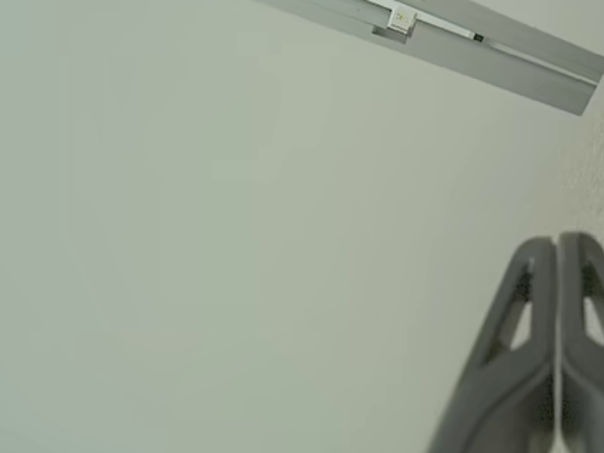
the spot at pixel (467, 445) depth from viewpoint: 6.9 cm
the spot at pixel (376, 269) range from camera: 93.5 cm
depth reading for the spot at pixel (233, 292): 99.3 cm
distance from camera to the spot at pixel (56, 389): 115.1 cm
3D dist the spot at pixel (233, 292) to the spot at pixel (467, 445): 93.2 cm
